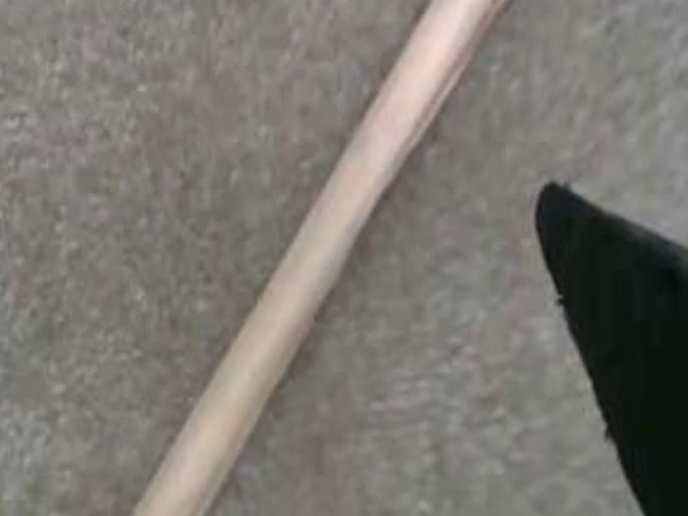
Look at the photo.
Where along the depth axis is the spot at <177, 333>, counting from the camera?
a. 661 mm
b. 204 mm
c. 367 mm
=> b.
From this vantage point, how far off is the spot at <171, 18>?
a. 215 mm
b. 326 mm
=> a.
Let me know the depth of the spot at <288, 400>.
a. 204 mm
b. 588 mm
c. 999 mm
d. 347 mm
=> a.
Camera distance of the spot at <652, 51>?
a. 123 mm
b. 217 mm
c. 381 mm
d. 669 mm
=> b.
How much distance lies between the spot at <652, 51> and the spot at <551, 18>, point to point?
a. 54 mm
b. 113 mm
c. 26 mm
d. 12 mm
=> c.
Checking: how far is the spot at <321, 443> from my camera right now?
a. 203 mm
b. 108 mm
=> a.
